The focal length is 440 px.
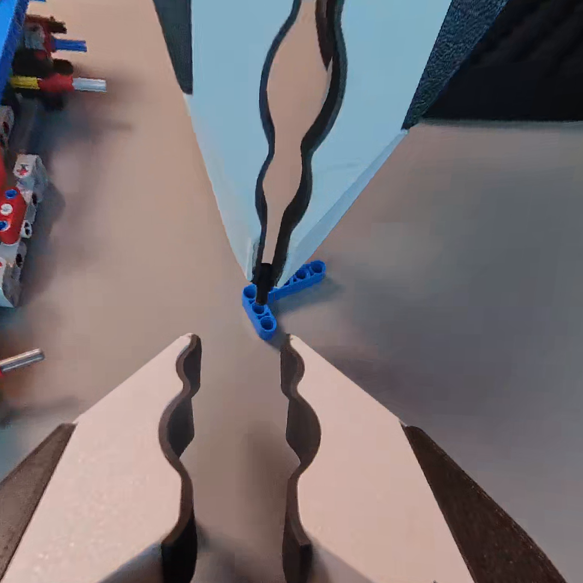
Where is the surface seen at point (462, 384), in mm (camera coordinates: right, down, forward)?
(70, 41, 188)

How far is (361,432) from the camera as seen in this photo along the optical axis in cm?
9.1

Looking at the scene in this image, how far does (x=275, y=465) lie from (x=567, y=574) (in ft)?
0.366

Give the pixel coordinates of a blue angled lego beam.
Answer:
[261, 313]

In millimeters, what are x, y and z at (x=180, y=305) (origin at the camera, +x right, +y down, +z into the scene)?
(-49, 8, 188)

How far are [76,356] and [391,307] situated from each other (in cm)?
13.6

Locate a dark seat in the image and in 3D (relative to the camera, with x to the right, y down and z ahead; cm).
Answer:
(540, 45), at (12.7, -12.2, 27.9)

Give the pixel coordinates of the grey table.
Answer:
(455, 311)

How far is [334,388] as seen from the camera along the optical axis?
10.7cm

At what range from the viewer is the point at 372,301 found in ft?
0.670

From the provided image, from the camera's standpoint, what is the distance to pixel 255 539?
14.2 centimetres

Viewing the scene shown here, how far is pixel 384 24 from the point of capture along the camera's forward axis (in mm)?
125

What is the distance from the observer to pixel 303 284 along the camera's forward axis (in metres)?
0.199

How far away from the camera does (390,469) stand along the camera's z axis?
0.081 meters

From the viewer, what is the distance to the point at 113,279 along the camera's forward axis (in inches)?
7.48
